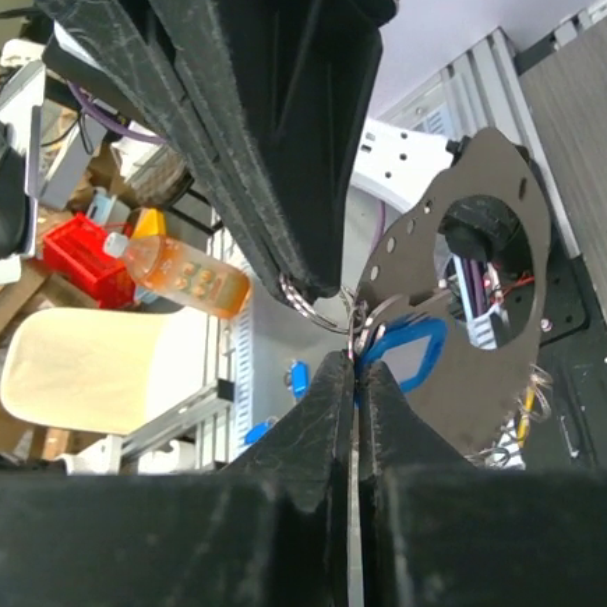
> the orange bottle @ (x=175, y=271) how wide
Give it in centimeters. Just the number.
7.4
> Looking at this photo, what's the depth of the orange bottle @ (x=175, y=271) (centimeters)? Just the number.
79.9
